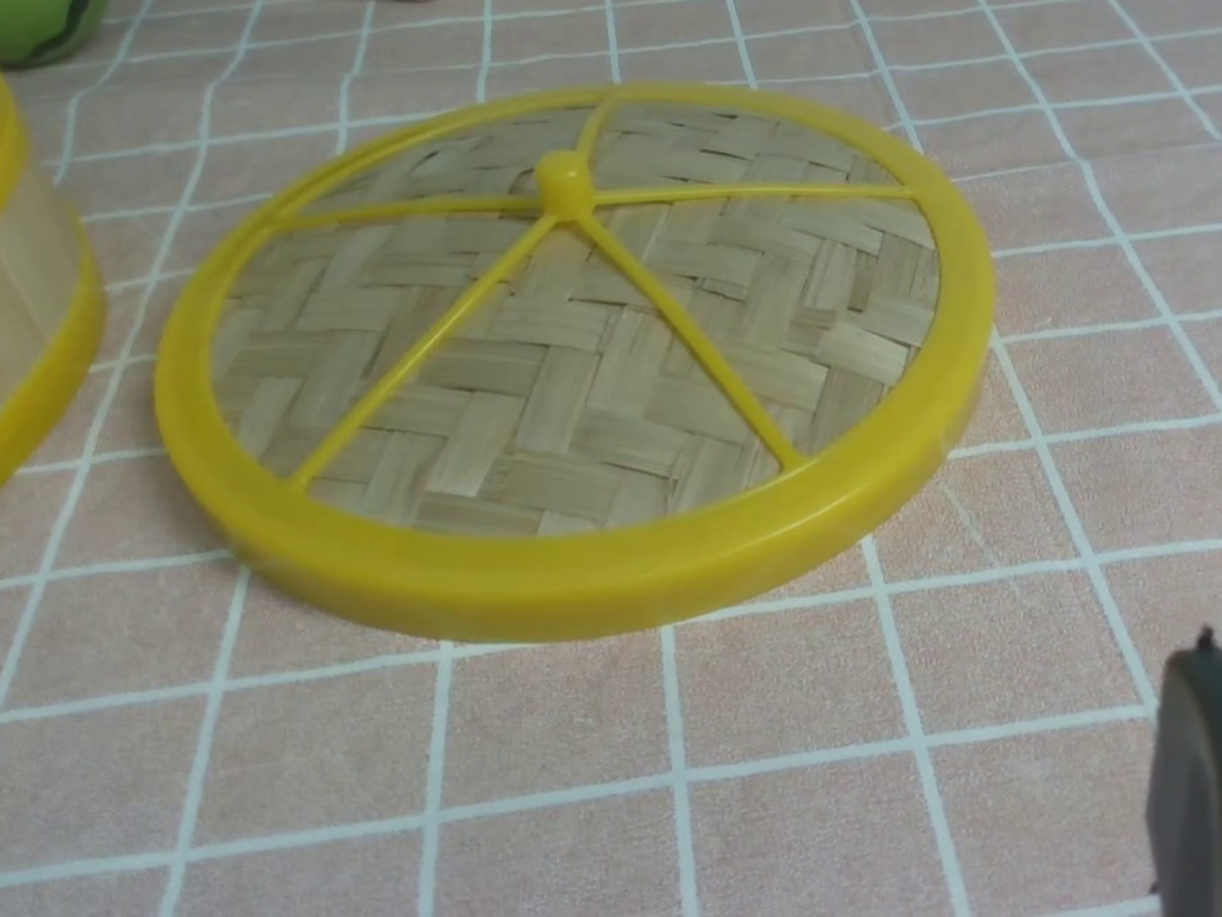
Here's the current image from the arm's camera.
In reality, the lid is 8.4 inches wide.
